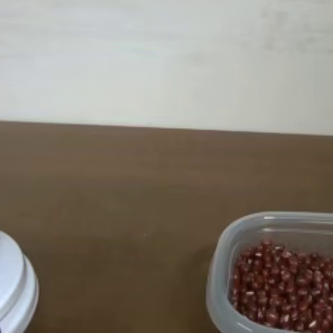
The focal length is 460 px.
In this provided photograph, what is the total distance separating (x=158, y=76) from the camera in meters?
0.61

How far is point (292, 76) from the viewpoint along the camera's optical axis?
1.879ft

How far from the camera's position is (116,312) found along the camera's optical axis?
13.40 inches

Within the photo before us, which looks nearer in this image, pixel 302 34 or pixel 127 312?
pixel 127 312

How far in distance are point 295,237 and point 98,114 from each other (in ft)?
1.35

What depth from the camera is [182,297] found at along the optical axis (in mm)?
348

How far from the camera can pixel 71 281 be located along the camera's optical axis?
373mm

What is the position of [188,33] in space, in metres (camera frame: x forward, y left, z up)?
(0.577, -0.029, 0.166)

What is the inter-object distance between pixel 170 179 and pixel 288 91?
0.20 meters

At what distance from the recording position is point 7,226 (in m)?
0.45

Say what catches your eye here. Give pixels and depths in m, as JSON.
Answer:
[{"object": "pale wall", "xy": [136, 11], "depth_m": 0.580}]

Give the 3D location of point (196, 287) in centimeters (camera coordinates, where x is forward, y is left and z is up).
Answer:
(35.7, -2.5, -9.5)

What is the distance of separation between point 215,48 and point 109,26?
0.14m

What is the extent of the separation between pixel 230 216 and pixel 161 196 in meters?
0.08

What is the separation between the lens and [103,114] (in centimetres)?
65.2

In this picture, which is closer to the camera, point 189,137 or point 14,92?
point 189,137

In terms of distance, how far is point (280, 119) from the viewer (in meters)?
0.60

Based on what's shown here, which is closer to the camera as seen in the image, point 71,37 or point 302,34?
point 302,34
